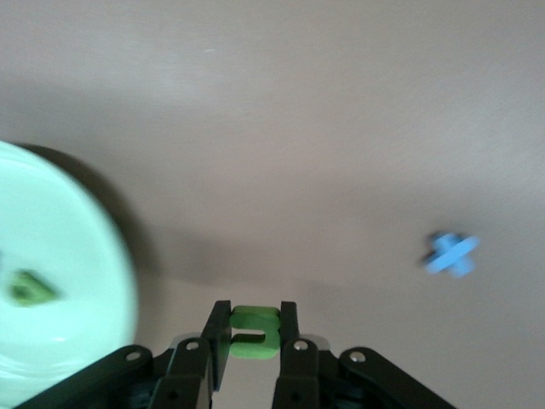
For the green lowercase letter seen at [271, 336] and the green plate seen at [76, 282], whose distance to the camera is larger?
The green plate.
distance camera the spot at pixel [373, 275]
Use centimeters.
22.0 cm.
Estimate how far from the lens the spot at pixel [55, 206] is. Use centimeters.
22.6 cm.
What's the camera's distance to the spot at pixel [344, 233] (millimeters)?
216 mm.
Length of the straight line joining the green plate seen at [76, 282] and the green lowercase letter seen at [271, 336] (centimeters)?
16.6 cm.
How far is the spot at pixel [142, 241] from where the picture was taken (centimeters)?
22.9 cm.
